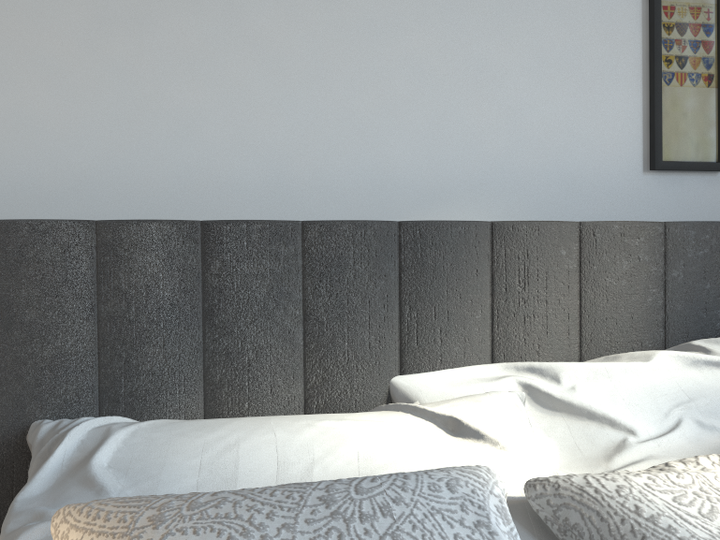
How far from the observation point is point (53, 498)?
110cm

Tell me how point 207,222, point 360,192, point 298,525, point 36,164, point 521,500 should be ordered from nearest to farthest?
point 298,525 < point 521,500 < point 207,222 < point 36,164 < point 360,192

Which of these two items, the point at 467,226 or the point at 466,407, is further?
the point at 467,226

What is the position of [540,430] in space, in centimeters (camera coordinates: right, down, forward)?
(29, 26, 137)

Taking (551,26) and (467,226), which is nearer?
(467,226)

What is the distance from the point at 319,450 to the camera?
116cm

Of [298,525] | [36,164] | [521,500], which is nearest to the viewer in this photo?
[298,525]

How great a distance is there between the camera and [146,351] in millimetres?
1338

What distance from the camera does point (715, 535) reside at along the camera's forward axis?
0.92m

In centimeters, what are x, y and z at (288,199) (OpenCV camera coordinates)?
(-13, -13, 155)

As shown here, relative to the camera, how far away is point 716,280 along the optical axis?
157 cm

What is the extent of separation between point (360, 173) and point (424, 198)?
0.14 m

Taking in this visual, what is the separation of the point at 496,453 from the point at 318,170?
2.17 ft

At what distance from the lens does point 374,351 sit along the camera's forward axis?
1426mm

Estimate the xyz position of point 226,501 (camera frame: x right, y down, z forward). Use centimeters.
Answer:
(-14, 24, 85)

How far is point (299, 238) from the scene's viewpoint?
140 centimetres

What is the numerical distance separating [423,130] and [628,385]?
60 cm

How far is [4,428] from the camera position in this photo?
129cm

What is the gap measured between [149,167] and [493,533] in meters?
0.93

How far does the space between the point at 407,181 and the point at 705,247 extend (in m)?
0.56

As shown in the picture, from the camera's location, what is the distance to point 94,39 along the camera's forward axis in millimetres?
1464

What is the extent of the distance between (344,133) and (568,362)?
23.0 inches

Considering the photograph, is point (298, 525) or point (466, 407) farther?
point (466, 407)
